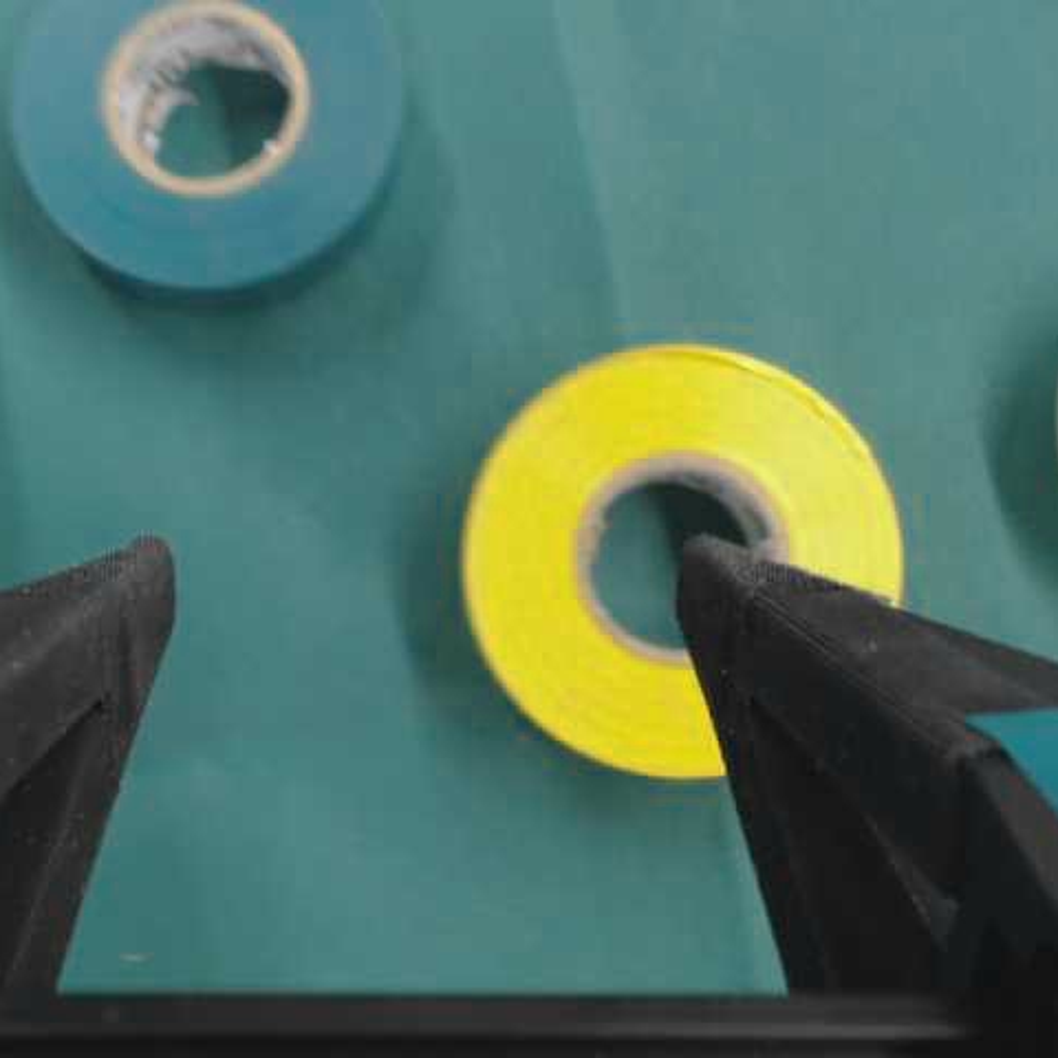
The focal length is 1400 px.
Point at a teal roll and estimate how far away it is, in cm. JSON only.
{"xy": [206, 232], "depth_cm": 25.0}
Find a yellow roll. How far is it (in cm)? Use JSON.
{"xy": [545, 554], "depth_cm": 23.9}
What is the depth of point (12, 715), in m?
0.114
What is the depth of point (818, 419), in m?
0.240
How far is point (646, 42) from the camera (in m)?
0.269
